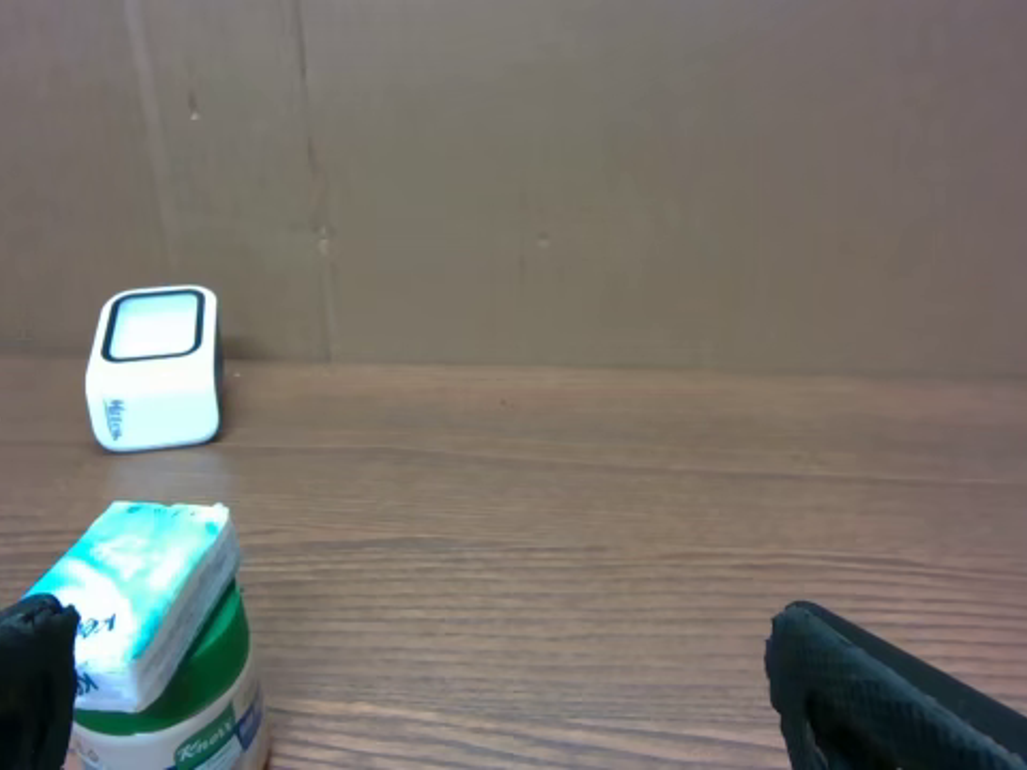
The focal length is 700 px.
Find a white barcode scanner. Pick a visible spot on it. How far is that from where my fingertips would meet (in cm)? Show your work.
Where the fingertips would meet: pixel (437, 636), depth ≈ 9.5 cm
White barcode scanner: pixel (152, 381), depth ≈ 49.1 cm
Ahead = object depth − fingertip depth = 49.1 − 9.5 = 39.6 cm
Right of the fingertips ≈ -20.3 cm
Down from the fingertips ≈ -3.5 cm
Straight-line distance = √(ahead² + right² + down²) = √(39.6² + (-20.3)² + (-3.5)²) = 44.6 cm
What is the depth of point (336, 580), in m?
0.378
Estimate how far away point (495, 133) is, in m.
0.550
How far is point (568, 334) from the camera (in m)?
0.614
